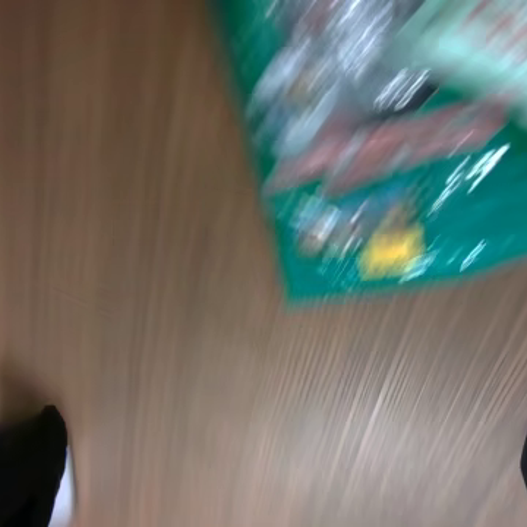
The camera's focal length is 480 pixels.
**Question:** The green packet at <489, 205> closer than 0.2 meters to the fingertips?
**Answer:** Yes

